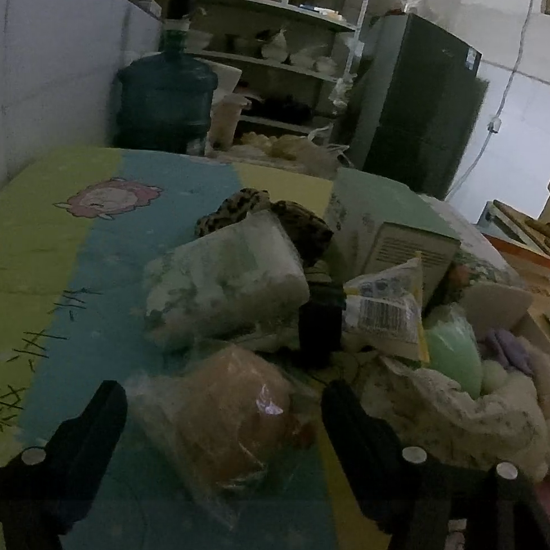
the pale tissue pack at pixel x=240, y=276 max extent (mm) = 74
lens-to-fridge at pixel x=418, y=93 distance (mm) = 1454
